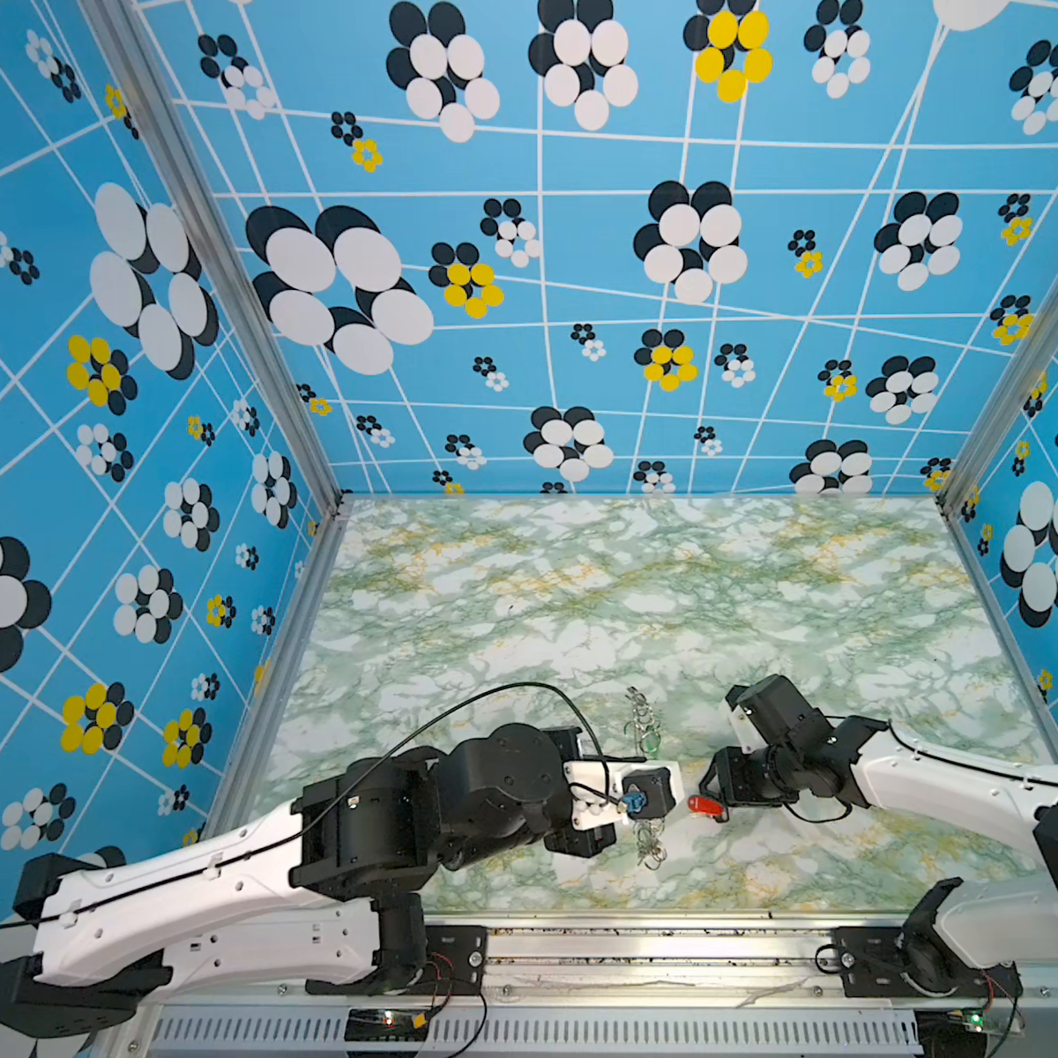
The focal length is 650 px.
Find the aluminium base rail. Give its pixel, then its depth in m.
(593, 987), 0.737 m
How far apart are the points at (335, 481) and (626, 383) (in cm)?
58.7
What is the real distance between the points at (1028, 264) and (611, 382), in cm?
62.1
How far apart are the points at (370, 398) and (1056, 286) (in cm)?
106.3
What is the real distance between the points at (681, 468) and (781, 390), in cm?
23.2
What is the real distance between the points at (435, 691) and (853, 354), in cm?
83.8
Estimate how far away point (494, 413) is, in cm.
111.7
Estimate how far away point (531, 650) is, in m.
1.026
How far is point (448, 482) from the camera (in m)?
1.241
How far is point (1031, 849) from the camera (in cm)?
48.5
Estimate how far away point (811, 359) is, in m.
1.042
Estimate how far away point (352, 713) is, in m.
0.954
